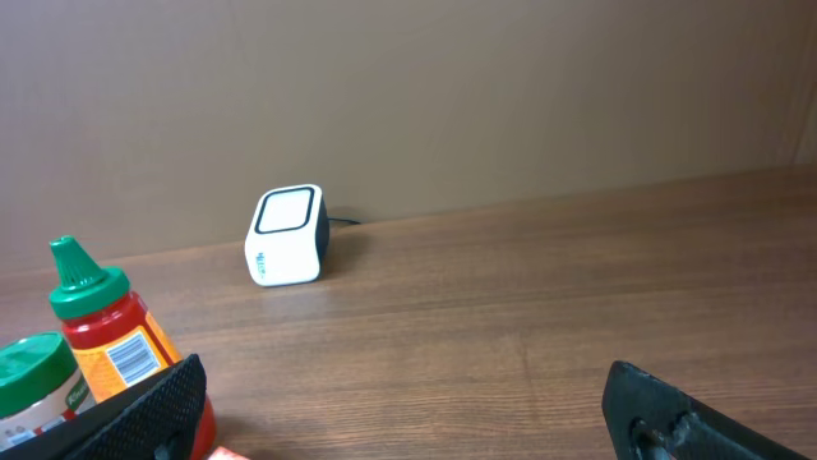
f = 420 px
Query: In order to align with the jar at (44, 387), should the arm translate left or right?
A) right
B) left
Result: B) left
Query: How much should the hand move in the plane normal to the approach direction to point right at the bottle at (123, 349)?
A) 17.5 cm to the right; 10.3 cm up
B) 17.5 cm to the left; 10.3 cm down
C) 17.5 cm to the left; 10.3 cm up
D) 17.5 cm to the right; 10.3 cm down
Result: B) 17.5 cm to the left; 10.3 cm down
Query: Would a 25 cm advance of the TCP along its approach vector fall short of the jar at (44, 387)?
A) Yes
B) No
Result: B) No
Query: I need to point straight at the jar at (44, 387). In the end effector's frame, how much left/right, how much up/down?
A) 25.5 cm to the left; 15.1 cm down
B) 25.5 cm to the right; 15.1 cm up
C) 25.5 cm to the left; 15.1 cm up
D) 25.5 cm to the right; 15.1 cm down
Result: A) 25.5 cm to the left; 15.1 cm down
